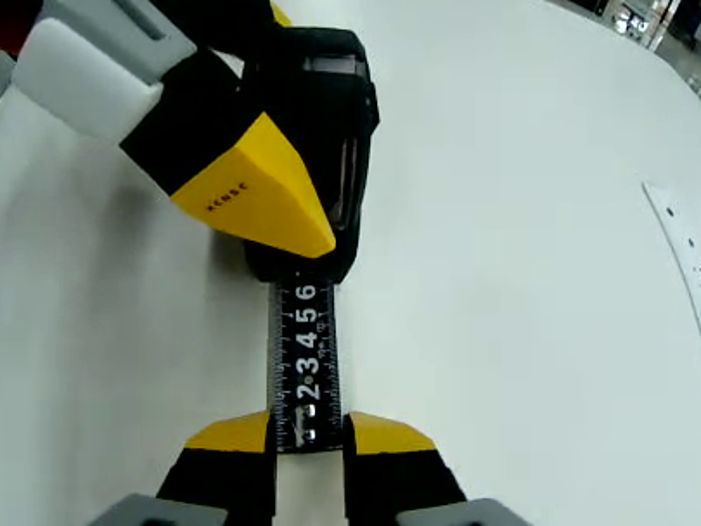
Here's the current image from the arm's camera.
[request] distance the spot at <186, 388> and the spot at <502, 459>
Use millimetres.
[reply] About 133 millimetres, straight-line.
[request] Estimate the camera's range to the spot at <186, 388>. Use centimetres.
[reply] I'd say 12.7 centimetres.
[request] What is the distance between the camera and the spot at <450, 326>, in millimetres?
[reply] The spot at <450, 326> sits about 156 millimetres away.
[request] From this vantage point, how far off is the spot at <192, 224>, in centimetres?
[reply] I'd say 16.2 centimetres.
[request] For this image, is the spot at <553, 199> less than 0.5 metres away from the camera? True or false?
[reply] True
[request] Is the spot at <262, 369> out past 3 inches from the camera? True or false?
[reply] True
